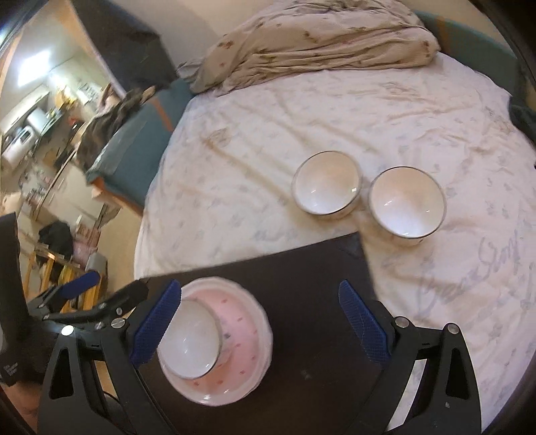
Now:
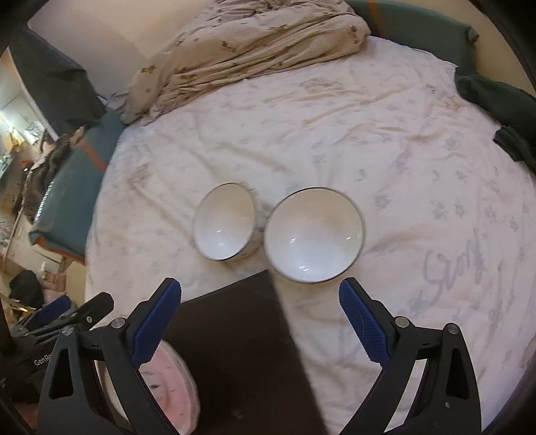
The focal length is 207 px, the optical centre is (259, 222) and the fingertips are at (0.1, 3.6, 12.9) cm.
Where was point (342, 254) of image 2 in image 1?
[421, 225]
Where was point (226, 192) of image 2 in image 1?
[329, 158]
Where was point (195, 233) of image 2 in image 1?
[295, 188]
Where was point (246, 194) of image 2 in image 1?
[350, 162]
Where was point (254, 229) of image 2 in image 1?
[357, 191]
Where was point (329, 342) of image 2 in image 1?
[408, 298]
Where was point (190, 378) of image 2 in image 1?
[267, 330]
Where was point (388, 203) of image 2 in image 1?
[455, 194]
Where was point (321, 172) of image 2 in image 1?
[406, 160]
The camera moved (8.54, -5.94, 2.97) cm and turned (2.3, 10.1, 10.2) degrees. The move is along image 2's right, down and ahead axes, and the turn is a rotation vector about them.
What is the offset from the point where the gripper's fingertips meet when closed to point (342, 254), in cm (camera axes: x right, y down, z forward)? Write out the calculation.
Match in image 1: (421, 225)
Lens distortion: too large to triangulate
Estimated depth ≈ 22.6 cm
Right of the camera ≈ 9.7 cm
Down from the camera ≈ 3.7 cm
Offset = (right, down, depth) - fingertips = (9.7, 3.7, 22.6) - (0.1, 3.6, 12.9) = (9.6, 0.1, 9.7) cm
Between the fingers? no
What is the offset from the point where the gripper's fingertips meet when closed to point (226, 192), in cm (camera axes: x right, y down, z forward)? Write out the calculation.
Match in image 1: (329, 158)
Lens distortion: too large to triangulate
Estimated depth ≈ 29.8 cm
Right of the camera ≈ -4.8 cm
Down from the camera ≈ -4.5 cm
Offset = (right, down, depth) - fingertips = (-4.8, -4.5, 29.8) - (0.1, 3.6, 12.9) = (-4.9, -8.1, 16.9) cm
Between the fingers? no
